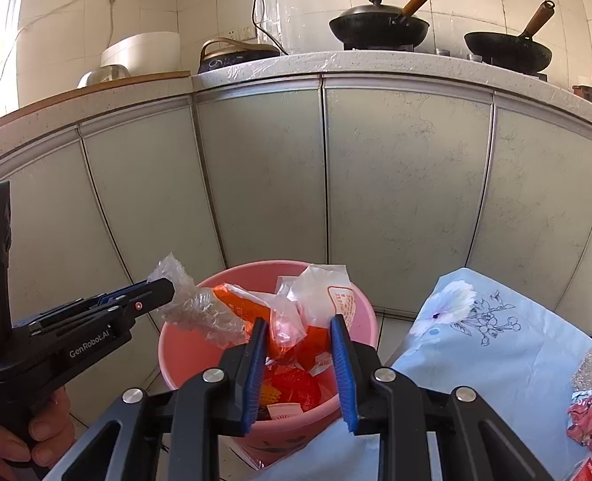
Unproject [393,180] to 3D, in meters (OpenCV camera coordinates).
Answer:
(0.229, -0.143, 0.606)

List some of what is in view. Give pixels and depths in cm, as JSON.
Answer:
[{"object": "blue flowered tablecloth", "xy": [497, 352], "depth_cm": 19.5}]

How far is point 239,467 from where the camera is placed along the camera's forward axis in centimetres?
46.2

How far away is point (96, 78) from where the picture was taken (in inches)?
21.07

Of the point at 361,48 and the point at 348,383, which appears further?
the point at 361,48

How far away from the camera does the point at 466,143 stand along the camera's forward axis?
1.612 feet

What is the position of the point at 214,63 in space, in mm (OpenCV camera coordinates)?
(-256, -563, 705)

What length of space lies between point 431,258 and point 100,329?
2.373ft

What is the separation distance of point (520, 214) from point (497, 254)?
12.8 cm

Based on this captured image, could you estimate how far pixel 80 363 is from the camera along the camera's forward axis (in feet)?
0.27

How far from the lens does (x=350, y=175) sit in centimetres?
64.2

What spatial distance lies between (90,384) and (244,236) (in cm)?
63.8

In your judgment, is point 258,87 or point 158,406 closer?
point 158,406

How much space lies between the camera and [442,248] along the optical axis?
636 millimetres

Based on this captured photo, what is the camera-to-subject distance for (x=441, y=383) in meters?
0.19

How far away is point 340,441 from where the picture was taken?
0.15 meters

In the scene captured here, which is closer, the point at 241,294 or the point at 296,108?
the point at 241,294

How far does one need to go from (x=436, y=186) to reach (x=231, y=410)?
2.092ft
